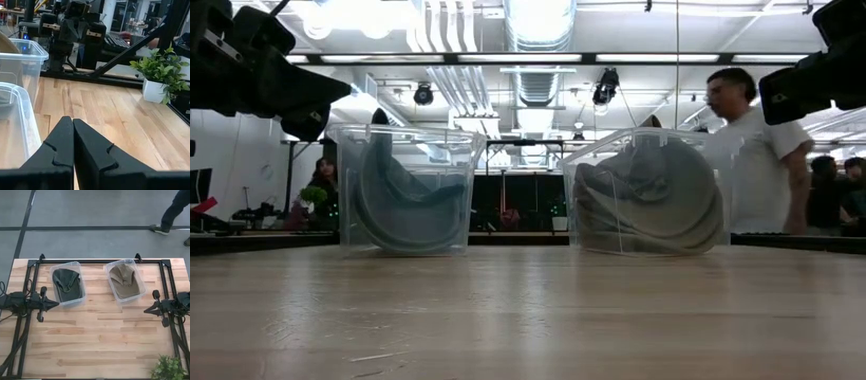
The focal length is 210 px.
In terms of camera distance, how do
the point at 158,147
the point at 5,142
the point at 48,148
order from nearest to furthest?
1. the point at 48,148
2. the point at 5,142
3. the point at 158,147

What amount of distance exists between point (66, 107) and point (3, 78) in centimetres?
20.4

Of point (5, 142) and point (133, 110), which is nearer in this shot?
point (5, 142)

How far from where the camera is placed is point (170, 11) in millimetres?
756

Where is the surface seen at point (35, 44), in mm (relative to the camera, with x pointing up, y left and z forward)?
(126, 151, 508)

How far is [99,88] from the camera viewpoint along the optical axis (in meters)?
0.75

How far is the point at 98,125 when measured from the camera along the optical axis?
1.672 feet

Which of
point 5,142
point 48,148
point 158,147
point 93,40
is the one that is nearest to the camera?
point 48,148

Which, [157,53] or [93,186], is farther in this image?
[157,53]

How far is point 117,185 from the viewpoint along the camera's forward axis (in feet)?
0.17

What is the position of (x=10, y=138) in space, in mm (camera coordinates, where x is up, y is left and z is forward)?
(-85, 163, 382)

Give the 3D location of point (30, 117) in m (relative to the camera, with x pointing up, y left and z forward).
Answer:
(-0.022, 0.061, 0.193)

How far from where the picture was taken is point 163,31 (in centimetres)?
77.5

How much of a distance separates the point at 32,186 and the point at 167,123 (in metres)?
0.60

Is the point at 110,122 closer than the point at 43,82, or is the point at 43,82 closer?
the point at 110,122

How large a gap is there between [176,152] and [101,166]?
45.6 cm

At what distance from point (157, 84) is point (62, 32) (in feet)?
1.10

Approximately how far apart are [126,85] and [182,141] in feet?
1.10

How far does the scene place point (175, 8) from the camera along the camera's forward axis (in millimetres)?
754

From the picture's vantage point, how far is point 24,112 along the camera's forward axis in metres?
0.20

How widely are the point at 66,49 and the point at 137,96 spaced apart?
0.29 m

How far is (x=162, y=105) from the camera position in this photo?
0.71 meters

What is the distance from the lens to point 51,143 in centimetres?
7.4
